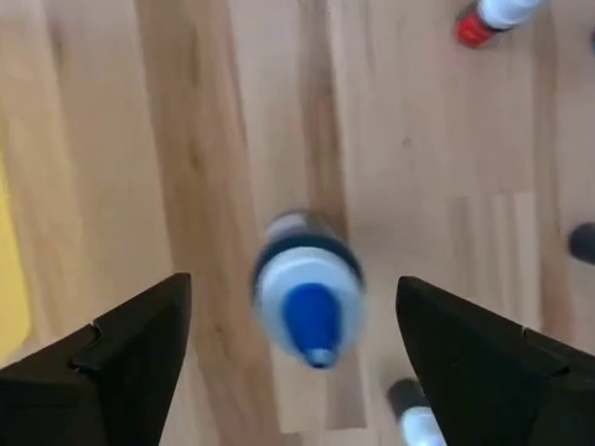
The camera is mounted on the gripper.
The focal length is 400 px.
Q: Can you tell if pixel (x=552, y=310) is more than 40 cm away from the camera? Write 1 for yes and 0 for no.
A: 0
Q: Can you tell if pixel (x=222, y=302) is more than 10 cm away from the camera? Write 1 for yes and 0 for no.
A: 1
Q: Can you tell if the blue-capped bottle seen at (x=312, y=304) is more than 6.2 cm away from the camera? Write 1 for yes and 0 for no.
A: 1
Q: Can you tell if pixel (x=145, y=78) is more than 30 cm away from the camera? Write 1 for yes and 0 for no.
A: 0
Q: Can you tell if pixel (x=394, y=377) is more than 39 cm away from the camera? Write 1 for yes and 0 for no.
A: 0
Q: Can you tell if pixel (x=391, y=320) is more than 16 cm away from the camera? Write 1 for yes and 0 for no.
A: 1
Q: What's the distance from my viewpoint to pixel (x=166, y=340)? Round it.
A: 8 cm
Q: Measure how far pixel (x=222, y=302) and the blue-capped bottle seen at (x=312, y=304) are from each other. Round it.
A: 11 cm
